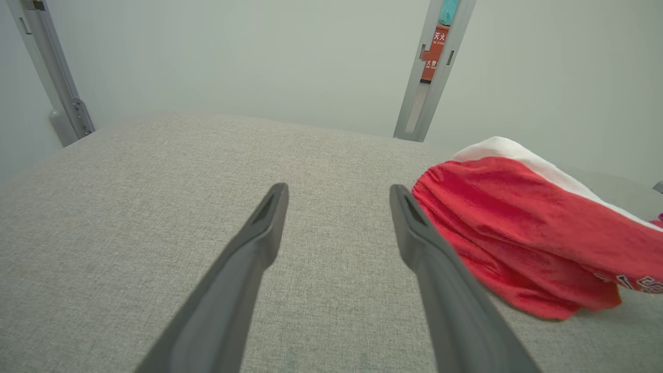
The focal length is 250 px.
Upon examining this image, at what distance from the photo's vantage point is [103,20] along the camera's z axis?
0.624m

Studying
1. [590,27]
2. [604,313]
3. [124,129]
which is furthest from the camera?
[590,27]

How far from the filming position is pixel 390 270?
0.218m

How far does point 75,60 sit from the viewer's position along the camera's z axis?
68.2cm

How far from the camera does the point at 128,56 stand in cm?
67.4

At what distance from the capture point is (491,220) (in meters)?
0.208

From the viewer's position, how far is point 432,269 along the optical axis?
0.071 metres

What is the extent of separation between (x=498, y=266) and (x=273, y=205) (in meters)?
0.209

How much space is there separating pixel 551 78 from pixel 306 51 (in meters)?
0.658

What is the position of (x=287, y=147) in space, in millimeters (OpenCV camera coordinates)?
(-64, -45, 367)

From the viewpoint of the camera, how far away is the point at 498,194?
0.694ft

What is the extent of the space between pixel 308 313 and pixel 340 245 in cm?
6.7

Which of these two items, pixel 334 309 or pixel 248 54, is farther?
pixel 248 54

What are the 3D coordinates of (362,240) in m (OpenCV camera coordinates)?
(0.030, 0.059, 0.240)

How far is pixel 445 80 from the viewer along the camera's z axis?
26.45 inches

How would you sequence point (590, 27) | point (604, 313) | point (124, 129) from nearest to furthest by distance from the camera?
point (604, 313), point (124, 129), point (590, 27)

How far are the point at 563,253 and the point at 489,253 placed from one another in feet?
0.165

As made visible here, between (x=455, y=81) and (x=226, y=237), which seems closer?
(x=226, y=237)

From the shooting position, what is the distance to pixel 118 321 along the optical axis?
16.5 cm

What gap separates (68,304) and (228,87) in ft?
2.155

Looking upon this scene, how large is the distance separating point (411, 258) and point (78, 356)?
21.7 centimetres

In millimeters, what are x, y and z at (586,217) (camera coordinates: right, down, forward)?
(190, 30, 179)
